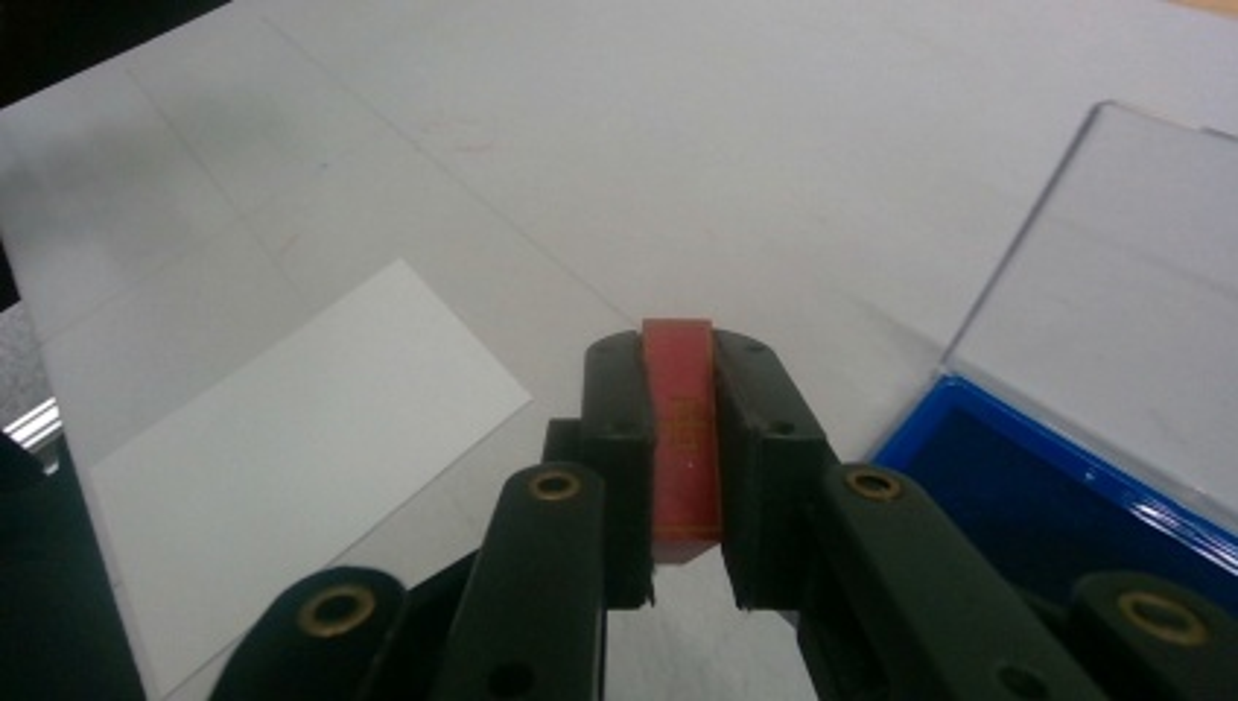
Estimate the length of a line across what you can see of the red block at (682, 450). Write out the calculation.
Actual size ≈ 3.9 cm
Opposite edges: (677, 318), (687, 560)
Apparent size = √((687 − 677)² + (560 − 318)²) = 242 px
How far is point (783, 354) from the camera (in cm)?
22.7
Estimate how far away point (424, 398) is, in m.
0.242
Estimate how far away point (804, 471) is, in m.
0.075
